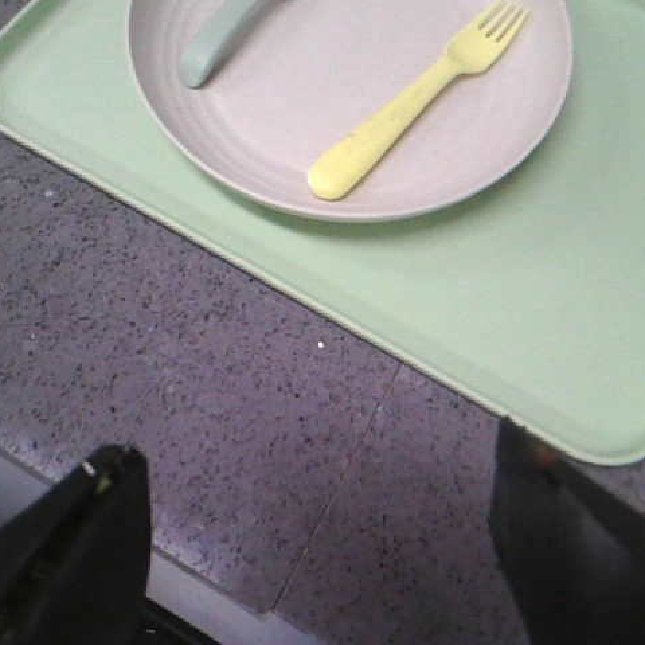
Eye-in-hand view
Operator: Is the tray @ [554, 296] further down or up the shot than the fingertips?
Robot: The tray @ [554, 296] is further up in the shot.
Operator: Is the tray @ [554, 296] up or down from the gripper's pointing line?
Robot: In the gripper's frame, pointing straight at the tray @ [554, 296] requires the gripper to move down.
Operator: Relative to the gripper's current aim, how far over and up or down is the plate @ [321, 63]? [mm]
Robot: 5 mm to the right and 68 mm up to line up with the plate.
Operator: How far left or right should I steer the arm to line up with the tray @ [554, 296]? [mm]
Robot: It comes to 115 mm to the right.
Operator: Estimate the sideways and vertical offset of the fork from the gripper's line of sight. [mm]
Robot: 93 mm to the right and 79 mm up to line up with the fork.
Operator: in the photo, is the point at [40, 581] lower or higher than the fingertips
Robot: In the photo, the point at [40, 581] appears lower than the fingertips.
